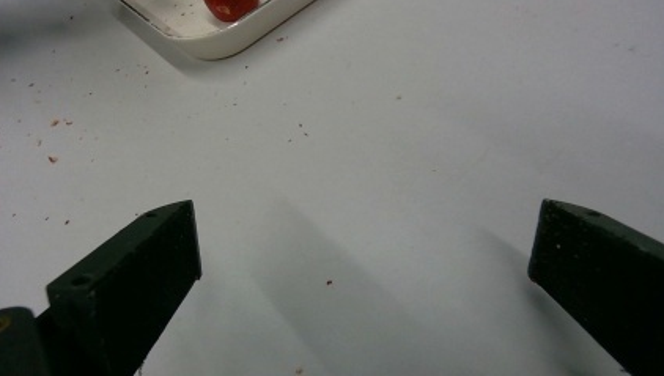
<question>What's the camera depth reading for the tray at (211, 40)? (in centimeters) No need to be exact.</question>
<answer>17cm</answer>
<question>Could you estimate how far point (548, 184) is from the camera? (in centimeters) No need to be exact.</question>
<answer>12cm</answer>
<question>Can you estimate how far the tray at (211, 40) is from point (261, 228)? (in centimeters) No need to be exact.</question>
<answer>10cm</answer>
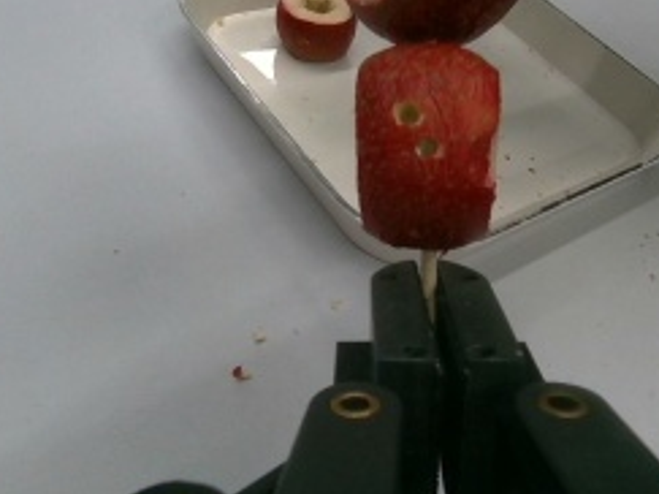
<question>What's the camera depth reading for point (448, 101)? (in centimeters) No need to be exact.</question>
<answer>8cm</answer>
<question>Could you estimate how far the thin wooden skewer at (429, 275) is from the camera? (in centimeters) No need to be exact.</question>
<answer>10cm</answer>
<question>Can you estimate how far point (448, 101) is from the thin wooden skewer at (429, 275)? (in centimeters) No need to be exact.</question>
<answer>3cm</answer>
